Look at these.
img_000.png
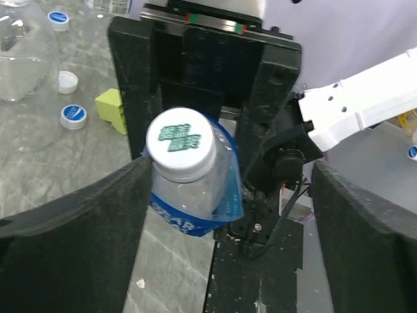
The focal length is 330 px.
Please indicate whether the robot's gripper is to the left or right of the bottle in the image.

Right.

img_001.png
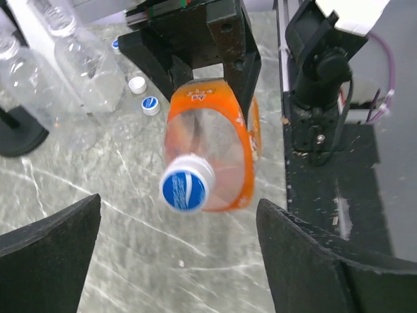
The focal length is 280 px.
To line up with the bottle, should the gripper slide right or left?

Left.

